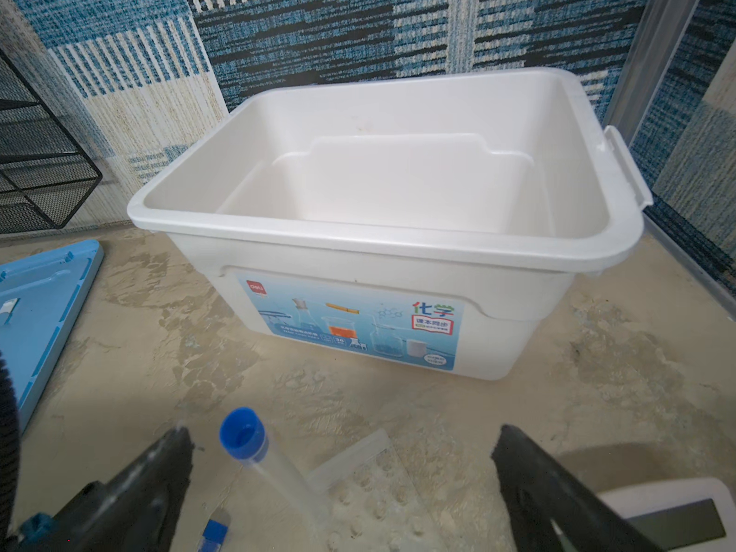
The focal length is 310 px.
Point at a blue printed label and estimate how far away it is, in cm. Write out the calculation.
Location: (387, 324)
Edges: (252, 301), (458, 336)
Apparent size = √((458 - 252)² + (336 - 301)²) = 209 px
True size ≈ 17.9 cm
Depth = focal length × true size / apparent size = 310 × 17.9 / 209 = 26.6 cm
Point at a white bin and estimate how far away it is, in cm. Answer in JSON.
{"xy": [378, 170], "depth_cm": 38.0}
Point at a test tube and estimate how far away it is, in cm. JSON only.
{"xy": [248, 444], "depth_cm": 11.8}
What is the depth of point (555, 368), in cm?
27.8
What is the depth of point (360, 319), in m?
0.254
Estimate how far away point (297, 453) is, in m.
0.267
